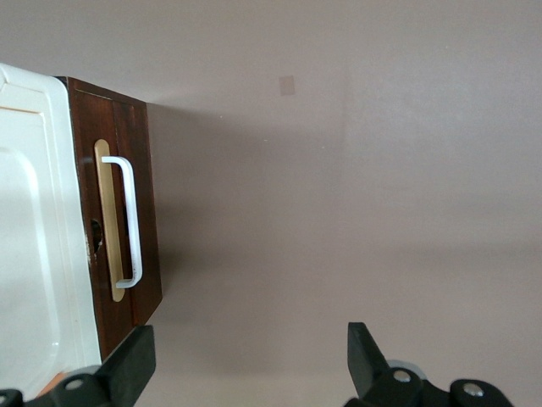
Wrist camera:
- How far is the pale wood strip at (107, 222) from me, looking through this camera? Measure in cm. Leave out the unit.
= 40.2
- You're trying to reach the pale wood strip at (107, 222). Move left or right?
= left
